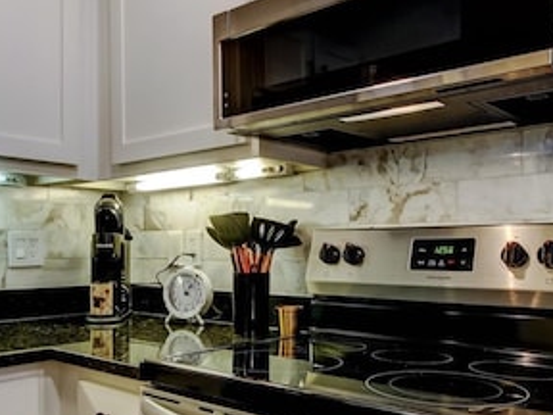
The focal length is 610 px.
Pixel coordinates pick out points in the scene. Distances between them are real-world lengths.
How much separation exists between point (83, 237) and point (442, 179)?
1402 mm

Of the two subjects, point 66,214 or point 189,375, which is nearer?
point 189,375

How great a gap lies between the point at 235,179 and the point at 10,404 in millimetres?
931

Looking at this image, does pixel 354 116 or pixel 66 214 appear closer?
pixel 354 116

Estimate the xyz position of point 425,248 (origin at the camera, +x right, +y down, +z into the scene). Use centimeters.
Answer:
(36, 10, 150)

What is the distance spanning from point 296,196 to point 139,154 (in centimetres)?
50

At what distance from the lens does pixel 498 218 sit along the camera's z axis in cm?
145

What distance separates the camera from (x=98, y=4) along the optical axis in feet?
6.67

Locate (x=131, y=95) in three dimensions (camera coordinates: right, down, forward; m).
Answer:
(-0.45, -0.35, 1.91)

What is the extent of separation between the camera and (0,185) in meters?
2.07

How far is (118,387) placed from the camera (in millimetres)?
1393

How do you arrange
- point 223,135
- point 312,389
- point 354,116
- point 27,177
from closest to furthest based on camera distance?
point 312,389 → point 354,116 → point 223,135 → point 27,177

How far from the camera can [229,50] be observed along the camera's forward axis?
1.54 m

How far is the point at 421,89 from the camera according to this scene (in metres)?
1.18

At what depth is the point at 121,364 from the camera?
4.36ft

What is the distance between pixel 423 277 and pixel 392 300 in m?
0.11

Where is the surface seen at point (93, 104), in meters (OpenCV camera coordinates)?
(-0.60, -0.33, 2.00)

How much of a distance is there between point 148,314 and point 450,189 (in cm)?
119

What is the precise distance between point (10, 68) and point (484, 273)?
1437mm

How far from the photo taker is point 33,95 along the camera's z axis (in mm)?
1857

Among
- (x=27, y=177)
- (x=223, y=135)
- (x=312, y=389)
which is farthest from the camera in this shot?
(x=27, y=177)

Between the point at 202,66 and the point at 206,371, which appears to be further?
the point at 202,66

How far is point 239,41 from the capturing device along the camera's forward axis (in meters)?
1.52
